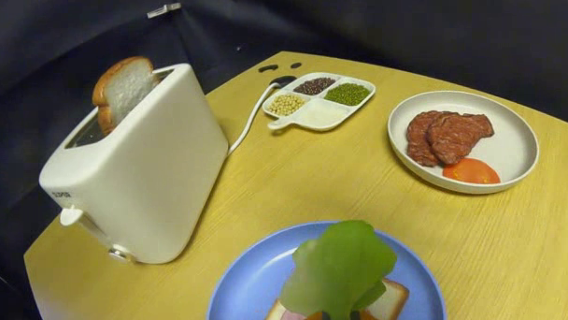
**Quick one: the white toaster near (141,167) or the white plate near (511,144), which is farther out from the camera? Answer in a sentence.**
The white plate is deeper.

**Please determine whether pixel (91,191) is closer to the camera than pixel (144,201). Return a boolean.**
true

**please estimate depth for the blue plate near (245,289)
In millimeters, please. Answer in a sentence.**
It's 261 millimeters away.

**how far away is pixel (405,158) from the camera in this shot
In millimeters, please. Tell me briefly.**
327 millimeters.

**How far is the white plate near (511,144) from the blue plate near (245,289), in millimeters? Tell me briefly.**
About 387 millimeters apart.

